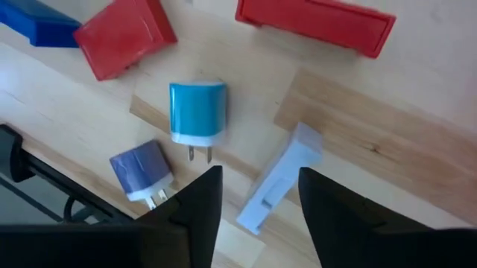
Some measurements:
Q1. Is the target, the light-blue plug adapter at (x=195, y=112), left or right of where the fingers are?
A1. Left.

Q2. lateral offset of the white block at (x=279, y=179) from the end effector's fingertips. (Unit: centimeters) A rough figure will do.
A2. Right by 1 cm.

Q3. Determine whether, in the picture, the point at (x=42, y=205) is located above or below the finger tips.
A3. Below.

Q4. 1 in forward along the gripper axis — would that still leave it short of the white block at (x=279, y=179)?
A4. No.

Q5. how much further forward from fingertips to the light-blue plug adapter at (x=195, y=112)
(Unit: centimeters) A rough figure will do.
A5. 3 cm.

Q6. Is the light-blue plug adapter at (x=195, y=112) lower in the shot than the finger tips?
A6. No.

